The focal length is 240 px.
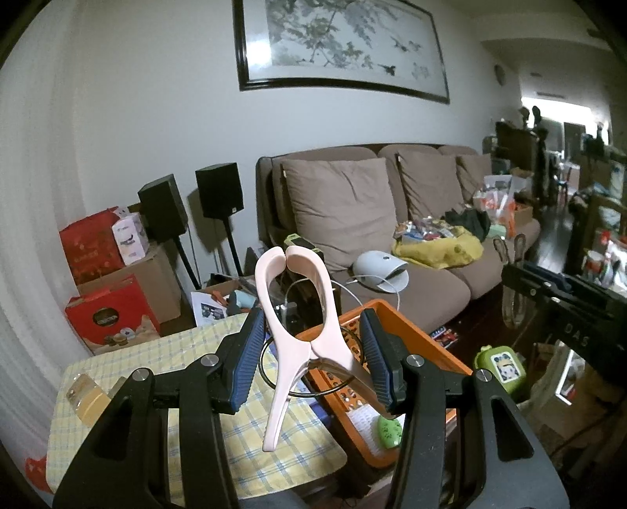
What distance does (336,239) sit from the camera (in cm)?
100.4

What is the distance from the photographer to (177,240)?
0.907 metres

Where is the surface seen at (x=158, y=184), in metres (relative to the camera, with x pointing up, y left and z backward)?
(0.242, 0.550, -0.718)

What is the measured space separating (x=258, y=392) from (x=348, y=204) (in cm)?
87.7

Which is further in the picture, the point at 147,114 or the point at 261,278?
the point at 147,114

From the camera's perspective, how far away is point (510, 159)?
1840 mm

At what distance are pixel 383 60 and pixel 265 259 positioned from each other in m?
1.740

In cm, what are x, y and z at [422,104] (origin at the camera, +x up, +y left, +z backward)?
(111.1, -83.6, -143.6)

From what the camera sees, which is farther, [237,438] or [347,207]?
[347,207]

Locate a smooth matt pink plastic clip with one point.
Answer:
[299,333]

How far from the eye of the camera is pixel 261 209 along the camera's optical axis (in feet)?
4.034

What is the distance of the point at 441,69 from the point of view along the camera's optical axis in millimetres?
1399

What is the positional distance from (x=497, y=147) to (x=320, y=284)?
2.876 meters

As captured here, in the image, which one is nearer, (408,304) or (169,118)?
(408,304)

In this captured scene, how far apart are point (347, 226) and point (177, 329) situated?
31.72 inches

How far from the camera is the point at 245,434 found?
0.272 m

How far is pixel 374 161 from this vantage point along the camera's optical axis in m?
1.174

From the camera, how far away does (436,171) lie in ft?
4.257
